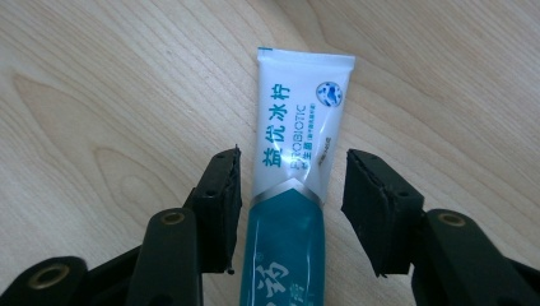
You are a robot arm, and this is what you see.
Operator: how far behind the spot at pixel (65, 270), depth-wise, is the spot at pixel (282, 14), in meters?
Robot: About 0.091 m further away.
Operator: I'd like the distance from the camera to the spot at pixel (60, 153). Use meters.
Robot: I'd estimate 0.135 m.
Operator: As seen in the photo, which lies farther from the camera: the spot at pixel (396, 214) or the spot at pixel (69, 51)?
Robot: Looks like the spot at pixel (69, 51).
